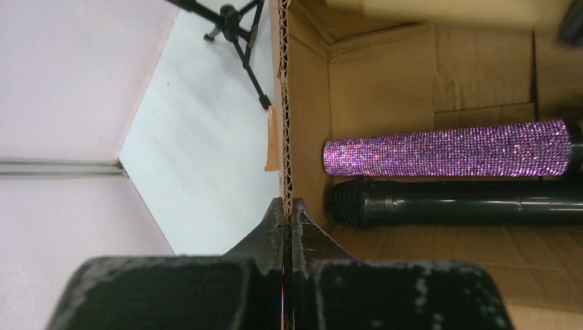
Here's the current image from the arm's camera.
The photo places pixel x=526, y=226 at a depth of 22.6 cm.
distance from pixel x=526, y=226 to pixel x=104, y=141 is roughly 75.7 cm
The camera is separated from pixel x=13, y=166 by 56.7 cm.
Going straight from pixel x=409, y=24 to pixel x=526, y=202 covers 18.0 cm.
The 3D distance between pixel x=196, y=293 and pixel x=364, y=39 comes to 30.0 cm.
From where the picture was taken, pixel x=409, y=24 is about 27.1 cm away.
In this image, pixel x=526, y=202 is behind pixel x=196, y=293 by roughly 18.7 cm.
